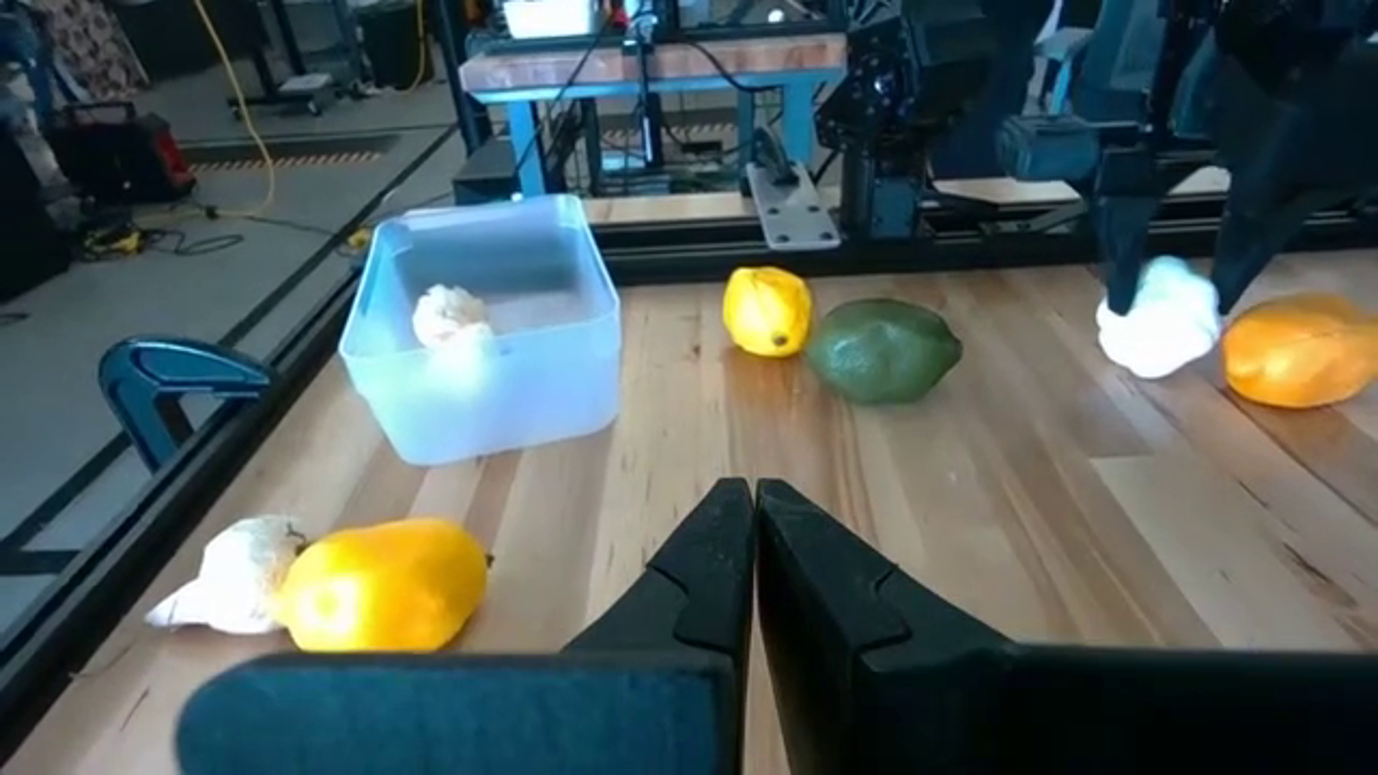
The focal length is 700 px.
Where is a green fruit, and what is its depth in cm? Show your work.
Location: (883, 351)
Endpoints: (839, 306), (926, 393)
Size in the image = sqrt((926 - 839)**2 + (393 - 306)**2) = 123 px
Physical size ~ 6.1 cm
Distance from the camera = focal length * physical size / size in the image = 700 * 6.1 / 123 = 34.7 cm
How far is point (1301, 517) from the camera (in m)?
0.280
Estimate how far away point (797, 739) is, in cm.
7.9
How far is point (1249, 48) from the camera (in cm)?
27.5
